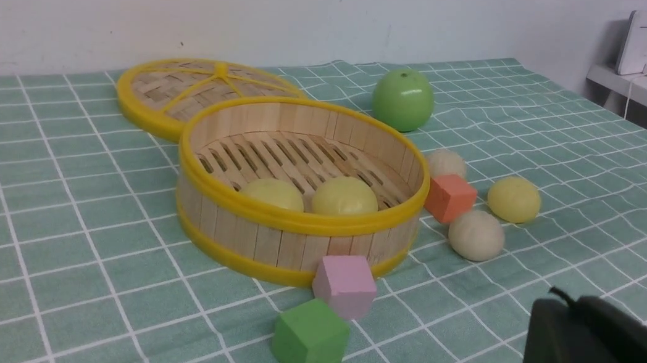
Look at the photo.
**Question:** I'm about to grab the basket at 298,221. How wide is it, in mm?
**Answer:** Something like 191 mm.

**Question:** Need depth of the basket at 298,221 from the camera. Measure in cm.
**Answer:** 39.1 cm, roughly.

